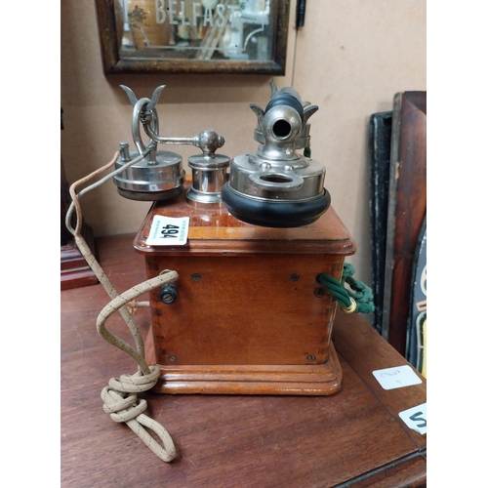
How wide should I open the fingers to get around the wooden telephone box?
189 mm
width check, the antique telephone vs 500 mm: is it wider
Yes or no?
No
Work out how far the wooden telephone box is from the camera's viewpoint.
544 mm
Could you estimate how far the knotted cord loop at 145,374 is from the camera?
536 mm
